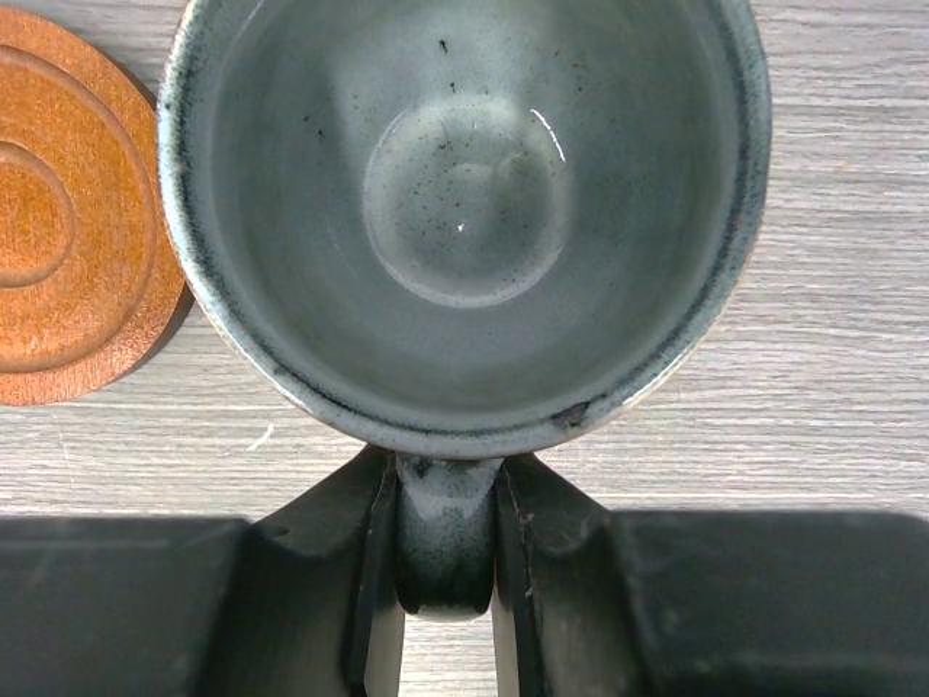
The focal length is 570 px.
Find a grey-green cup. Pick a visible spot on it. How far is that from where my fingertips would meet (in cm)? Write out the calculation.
Where the fingertips would meet: pixel (448, 423), depth ~ 14.9 cm
Grey-green cup: pixel (465, 204), depth ~ 11.5 cm
Ahead = object depth - fingertip depth = 11.5 - 14.9 = -3.4 cm
Right of the fingertips ~ 0.4 cm
Down from the fingertips ~ -4.8 cm
Distance = sqrt(ahead**2 + right**2 + down**2) = sqrt((-3.4)**2 + 0.4**2 + (-4.8)**2) = 5.9 cm
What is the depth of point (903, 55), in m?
0.166
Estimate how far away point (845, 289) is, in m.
0.180
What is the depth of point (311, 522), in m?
0.077
